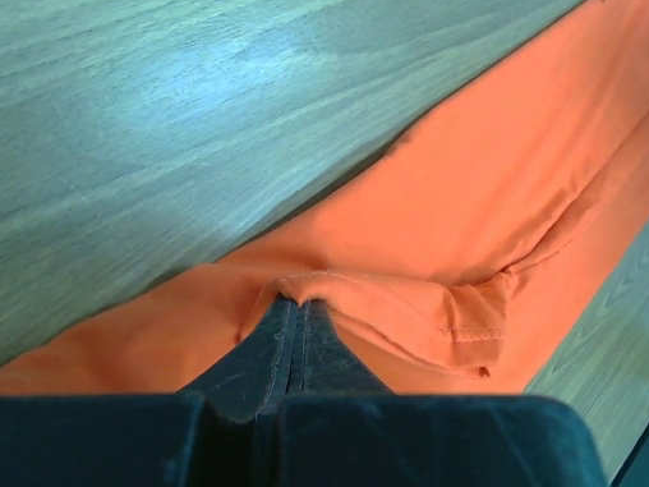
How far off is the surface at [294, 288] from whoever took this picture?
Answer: 15.7 centimeters
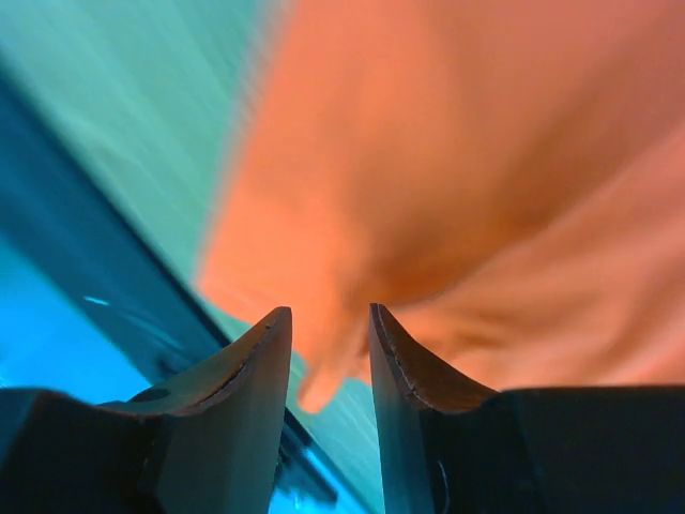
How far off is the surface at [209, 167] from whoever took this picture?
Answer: 18.0 centimeters
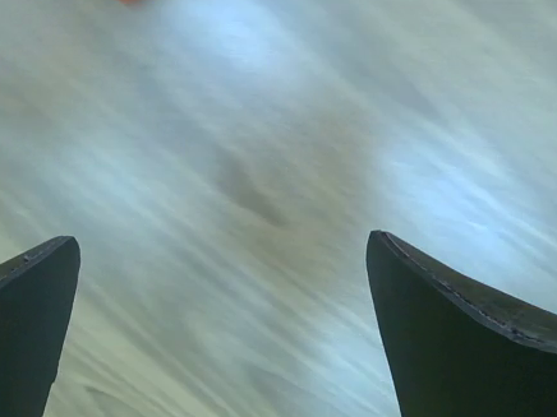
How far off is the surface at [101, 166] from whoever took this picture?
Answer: 23.2 centimeters
